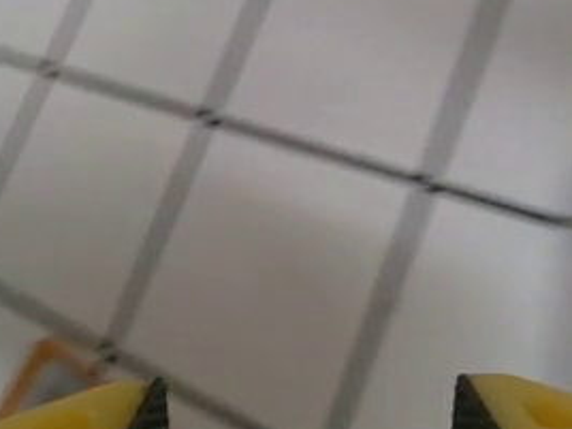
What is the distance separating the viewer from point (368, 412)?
283 mm

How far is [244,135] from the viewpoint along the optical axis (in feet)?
1.09

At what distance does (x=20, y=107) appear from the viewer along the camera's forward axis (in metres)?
0.40

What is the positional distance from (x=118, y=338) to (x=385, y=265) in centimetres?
11.3

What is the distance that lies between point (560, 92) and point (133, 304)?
0.588 ft

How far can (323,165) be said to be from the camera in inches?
12.35

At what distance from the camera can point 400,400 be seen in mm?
279

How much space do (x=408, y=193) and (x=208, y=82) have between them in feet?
0.34

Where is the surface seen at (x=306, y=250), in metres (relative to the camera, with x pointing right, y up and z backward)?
(0.007, -0.012, -0.308)

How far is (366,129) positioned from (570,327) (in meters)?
0.10

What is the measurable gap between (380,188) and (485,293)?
52 millimetres

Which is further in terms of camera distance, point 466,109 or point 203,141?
point 203,141

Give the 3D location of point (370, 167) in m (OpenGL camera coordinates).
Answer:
(0.030, 0.017, -0.304)

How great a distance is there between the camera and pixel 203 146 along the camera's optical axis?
0.34m

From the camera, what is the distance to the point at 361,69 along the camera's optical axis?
316 mm

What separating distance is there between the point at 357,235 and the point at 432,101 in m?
0.06

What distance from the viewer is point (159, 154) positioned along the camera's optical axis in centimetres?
35.1

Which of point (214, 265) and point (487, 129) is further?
point (214, 265)

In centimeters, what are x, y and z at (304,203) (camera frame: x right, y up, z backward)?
(0.7, 0.5, -31.3)

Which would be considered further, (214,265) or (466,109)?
(214,265)

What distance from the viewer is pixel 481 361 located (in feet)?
0.89
